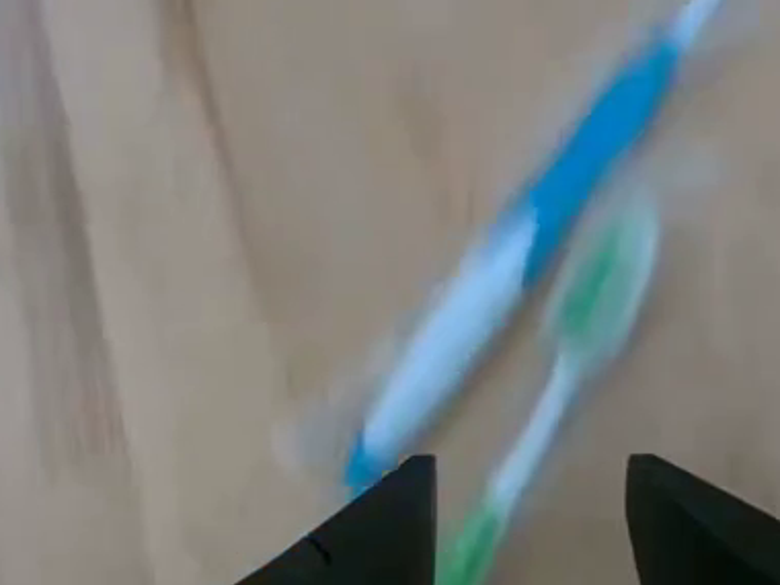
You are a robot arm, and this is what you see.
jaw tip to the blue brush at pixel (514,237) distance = 6.4 cm
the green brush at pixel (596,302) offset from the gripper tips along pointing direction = 4.4 cm
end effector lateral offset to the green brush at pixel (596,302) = Right 1.7 cm
